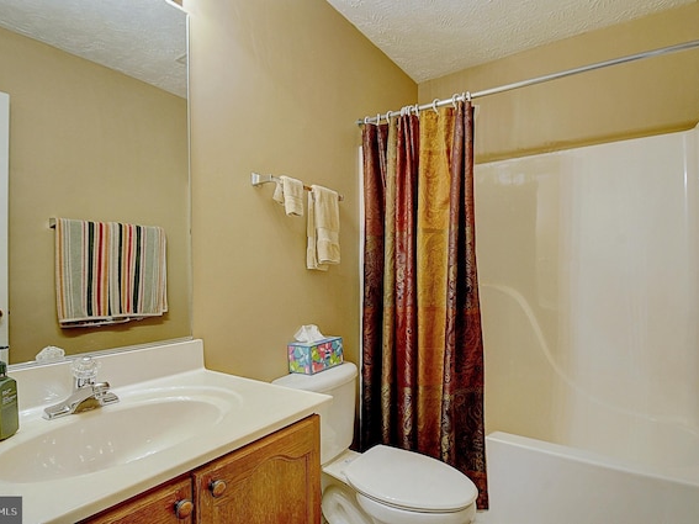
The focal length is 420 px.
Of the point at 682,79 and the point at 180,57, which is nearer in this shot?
the point at 180,57

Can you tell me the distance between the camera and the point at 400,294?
76.1 inches

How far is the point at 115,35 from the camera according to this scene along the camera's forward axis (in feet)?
3.72

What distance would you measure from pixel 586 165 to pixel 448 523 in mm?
1771

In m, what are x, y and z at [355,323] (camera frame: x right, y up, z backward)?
(0.03, -0.32, -2.14)

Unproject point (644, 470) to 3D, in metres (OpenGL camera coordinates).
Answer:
(0.96, -0.68, -1.40)

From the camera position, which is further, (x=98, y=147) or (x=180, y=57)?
(x=180, y=57)

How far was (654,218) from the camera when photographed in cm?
199

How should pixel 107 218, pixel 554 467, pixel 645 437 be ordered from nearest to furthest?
pixel 107 218
pixel 554 467
pixel 645 437

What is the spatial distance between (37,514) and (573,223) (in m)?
2.31

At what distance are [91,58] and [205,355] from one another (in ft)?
2.97

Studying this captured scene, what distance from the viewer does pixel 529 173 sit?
226 cm

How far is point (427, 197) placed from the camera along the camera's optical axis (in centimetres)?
189

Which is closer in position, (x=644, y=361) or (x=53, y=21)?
(x=53, y=21)

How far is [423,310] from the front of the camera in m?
1.88

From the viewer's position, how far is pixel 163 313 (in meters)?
1.21

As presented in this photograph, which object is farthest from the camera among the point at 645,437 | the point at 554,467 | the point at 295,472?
the point at 645,437

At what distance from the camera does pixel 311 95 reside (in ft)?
6.02

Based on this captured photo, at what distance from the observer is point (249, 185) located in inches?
58.8

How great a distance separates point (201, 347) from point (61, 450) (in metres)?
0.50

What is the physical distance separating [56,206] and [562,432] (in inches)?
91.0

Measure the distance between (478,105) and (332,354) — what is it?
5.91ft

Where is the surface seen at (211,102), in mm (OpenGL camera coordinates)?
(-461, 529, -1365)
